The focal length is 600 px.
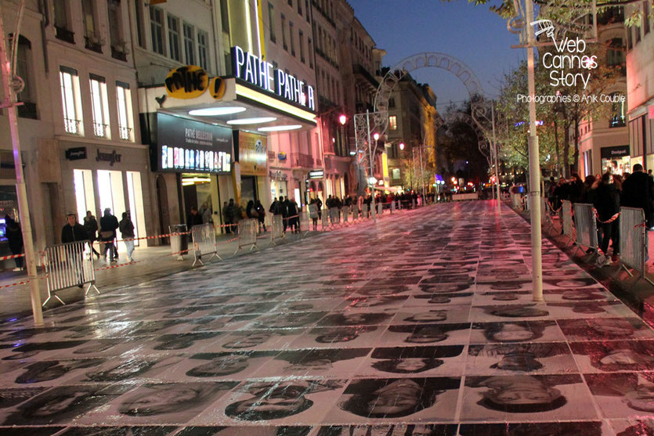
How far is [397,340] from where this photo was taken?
23.3ft

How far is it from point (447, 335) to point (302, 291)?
470cm

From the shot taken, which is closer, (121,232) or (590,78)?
(121,232)

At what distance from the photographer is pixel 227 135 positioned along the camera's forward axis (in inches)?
1321

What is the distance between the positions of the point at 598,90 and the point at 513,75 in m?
11.0

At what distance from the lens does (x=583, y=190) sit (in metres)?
17.7

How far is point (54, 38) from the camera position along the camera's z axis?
20.7 m

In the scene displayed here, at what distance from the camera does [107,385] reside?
6297 mm

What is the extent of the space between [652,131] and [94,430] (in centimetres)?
2986

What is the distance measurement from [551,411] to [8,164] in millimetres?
18502

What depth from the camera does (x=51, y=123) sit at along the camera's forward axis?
2027cm

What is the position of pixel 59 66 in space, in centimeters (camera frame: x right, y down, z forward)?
(-943, -534, 2116)

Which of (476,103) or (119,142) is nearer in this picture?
(119,142)

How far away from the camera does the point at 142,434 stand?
15.8ft

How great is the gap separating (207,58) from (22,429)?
1156 inches

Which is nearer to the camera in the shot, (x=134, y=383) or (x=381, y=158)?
(x=134, y=383)

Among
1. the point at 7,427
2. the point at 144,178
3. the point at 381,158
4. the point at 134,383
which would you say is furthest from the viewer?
the point at 381,158

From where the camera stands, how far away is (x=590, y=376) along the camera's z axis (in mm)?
5363

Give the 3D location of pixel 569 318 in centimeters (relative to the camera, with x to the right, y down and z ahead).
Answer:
(304, 127, 751)

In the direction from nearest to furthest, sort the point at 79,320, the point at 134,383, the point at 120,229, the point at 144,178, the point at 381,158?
the point at 134,383
the point at 79,320
the point at 120,229
the point at 144,178
the point at 381,158

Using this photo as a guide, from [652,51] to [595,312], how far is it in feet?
73.8

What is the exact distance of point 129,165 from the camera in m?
24.8

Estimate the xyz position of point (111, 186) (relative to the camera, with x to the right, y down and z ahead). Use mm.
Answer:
(-8633, -1256, 24016)
